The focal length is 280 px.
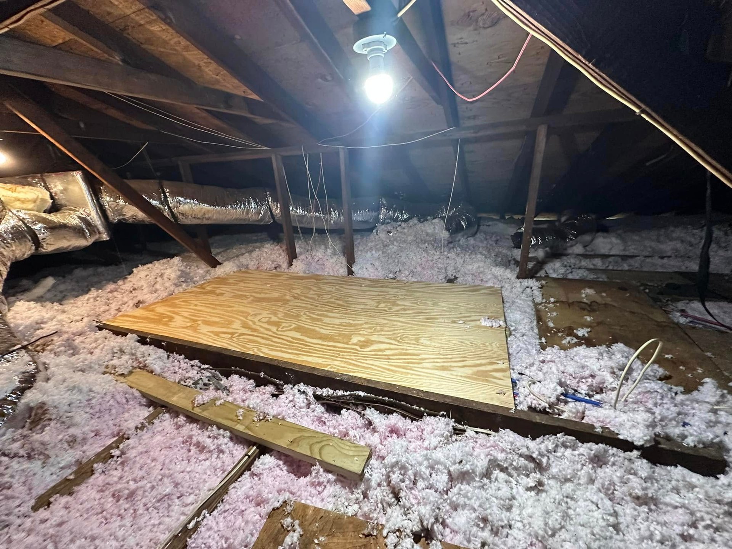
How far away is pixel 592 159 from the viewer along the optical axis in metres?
2.35

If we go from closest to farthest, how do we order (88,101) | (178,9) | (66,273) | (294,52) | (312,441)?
(312,441) < (178,9) < (294,52) < (88,101) < (66,273)

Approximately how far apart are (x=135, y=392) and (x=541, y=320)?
7.02ft

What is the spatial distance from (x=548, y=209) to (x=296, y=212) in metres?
3.11

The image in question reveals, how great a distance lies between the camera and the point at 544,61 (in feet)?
5.01

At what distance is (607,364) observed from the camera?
1210 mm

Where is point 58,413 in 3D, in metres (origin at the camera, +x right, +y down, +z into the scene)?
(-1.23, 0.56, 1.14)

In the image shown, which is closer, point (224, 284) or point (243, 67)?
point (243, 67)

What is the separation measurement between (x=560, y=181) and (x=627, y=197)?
0.73 meters

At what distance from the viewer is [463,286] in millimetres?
2023

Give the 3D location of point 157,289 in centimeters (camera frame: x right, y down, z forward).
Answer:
(-187, 14, 254)

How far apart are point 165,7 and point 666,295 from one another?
3.12 m

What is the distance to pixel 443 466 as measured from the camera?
0.91 meters

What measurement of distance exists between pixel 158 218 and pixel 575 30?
2.87 meters

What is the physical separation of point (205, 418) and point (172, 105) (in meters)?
2.40

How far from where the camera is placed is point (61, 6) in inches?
50.0

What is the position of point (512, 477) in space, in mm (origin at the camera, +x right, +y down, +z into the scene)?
(461, 638, 890)

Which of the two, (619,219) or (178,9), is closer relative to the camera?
(178,9)

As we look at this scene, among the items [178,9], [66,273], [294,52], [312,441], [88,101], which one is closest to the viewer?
[312,441]

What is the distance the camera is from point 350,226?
8.71 feet

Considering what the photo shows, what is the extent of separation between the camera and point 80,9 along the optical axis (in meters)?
1.31

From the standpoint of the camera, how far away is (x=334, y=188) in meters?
3.76
